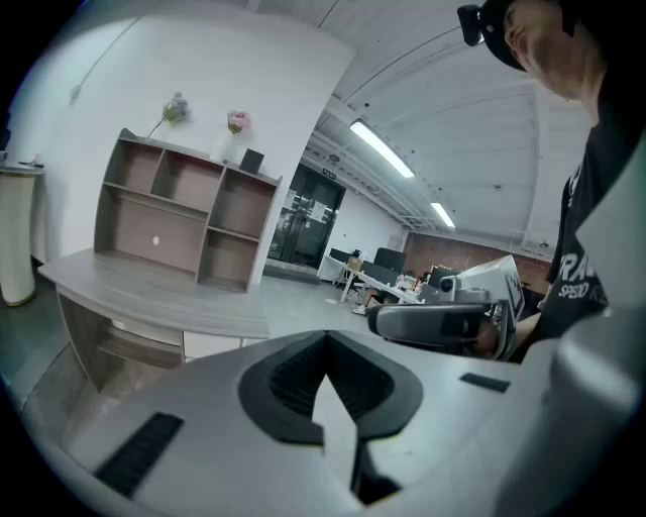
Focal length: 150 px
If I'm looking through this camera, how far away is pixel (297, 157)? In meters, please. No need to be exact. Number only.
0.78
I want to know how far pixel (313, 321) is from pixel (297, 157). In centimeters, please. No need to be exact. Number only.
192
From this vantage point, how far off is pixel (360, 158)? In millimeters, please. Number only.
2573
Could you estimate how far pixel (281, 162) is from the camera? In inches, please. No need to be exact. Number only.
29
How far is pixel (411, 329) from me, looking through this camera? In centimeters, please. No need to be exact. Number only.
10
